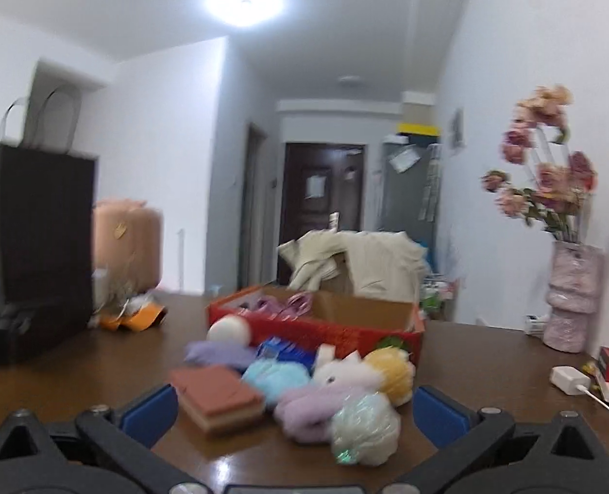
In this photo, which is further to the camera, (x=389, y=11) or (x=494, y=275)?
(x=389, y=11)

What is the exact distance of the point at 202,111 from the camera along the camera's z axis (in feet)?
9.75

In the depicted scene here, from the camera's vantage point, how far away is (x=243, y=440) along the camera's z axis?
11.84 inches

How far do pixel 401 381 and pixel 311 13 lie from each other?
115.75 inches

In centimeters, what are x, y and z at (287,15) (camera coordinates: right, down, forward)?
(-12.2, -191.9, 251.7)

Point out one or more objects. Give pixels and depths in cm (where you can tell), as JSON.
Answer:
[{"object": "pink layered sponge", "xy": [217, 396], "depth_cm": 32.6}, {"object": "lilac plush", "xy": [319, 403], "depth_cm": 31.2}, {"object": "white ball", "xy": [230, 329], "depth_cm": 50.2}, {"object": "red cardboard box", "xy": [319, 327], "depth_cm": 49.2}, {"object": "pale mesh puff", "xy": [363, 429]}, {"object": "light blue plush", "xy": [276, 374], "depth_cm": 38.1}]

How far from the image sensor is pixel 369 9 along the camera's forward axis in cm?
232.0

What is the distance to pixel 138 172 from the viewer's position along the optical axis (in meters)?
3.11

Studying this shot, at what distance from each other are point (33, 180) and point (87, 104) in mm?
3715

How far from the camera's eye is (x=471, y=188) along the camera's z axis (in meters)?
1.95

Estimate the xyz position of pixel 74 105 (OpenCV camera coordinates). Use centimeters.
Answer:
(-252.2, -169.9, 324.5)

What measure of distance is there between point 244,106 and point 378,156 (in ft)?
6.64

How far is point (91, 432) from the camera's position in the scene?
66 mm

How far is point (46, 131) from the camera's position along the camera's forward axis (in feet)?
10.92

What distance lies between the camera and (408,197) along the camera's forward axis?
315.8cm

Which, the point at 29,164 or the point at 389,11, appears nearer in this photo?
the point at 29,164

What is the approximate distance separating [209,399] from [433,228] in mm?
3079
